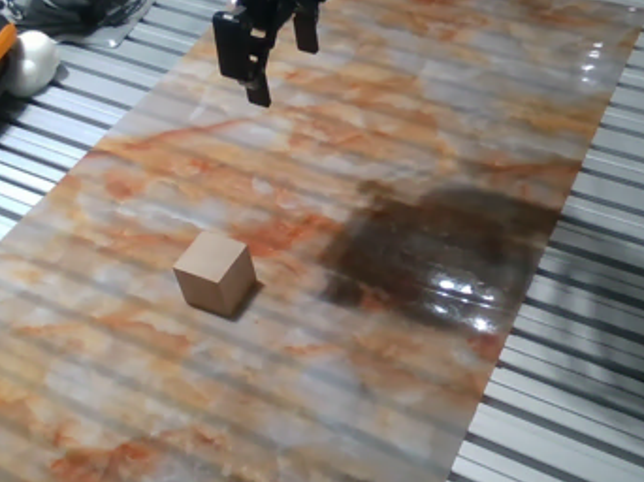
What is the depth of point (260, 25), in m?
0.76
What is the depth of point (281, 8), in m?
0.76
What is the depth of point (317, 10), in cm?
82.8
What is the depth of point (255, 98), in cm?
79.3
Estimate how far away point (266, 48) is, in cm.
76.2
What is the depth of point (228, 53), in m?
0.74
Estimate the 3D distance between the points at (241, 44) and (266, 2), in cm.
4.7
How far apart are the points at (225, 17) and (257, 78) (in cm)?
7.0
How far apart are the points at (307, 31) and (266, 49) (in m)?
0.09
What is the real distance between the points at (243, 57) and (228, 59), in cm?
2.2
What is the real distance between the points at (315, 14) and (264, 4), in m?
0.09
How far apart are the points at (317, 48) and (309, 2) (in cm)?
5.9
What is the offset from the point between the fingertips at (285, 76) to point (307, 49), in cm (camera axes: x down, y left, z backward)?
-3.1, -1.9, -2.4
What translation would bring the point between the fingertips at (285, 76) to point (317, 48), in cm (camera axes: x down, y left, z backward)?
-3.1, -2.9, -1.7
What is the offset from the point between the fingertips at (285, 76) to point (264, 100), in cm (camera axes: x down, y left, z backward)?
3.0, 1.4, 3.7
